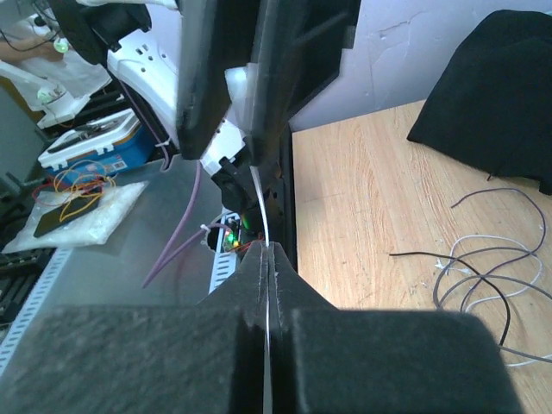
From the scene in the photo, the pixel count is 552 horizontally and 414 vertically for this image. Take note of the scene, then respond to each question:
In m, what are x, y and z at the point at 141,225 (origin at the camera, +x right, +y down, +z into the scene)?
(-0.270, 0.032, 0.671)

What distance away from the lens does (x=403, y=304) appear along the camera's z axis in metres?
0.403

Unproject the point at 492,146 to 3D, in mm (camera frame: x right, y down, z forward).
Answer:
(314, -93, 493)

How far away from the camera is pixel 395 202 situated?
1.693ft

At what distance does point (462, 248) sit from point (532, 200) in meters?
0.121

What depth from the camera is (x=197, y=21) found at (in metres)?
0.109

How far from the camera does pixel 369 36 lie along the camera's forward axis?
0.667 metres

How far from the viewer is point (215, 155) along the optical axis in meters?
0.443

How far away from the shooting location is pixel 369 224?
1.646 feet

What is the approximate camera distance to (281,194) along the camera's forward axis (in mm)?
596

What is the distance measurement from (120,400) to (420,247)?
0.468m

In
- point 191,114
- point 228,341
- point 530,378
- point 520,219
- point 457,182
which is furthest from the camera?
point 457,182

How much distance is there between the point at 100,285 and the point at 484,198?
627 mm

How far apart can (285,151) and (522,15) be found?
0.451 m

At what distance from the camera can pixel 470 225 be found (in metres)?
0.448

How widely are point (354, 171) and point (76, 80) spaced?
1114mm

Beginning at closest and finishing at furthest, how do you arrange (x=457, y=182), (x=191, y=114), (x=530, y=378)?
(x=191, y=114)
(x=530, y=378)
(x=457, y=182)

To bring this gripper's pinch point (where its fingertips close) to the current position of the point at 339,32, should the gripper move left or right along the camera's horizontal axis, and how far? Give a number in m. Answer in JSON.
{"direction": "right", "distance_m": 0.030}

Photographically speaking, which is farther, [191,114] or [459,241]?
[459,241]

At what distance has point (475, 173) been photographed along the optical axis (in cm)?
50.7

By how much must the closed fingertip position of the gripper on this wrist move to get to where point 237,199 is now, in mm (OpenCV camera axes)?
(-51, -31, 328)

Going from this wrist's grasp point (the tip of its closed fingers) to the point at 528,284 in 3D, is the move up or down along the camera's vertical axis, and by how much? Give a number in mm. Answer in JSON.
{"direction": "down", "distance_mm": 61}

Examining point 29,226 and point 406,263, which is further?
point 29,226

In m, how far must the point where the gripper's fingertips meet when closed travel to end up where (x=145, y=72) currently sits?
0.360

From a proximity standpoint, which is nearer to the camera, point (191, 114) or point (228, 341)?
point (228, 341)

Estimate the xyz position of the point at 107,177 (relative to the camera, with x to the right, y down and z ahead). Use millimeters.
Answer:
(-417, -78, 823)

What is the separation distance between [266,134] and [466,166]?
0.517 m
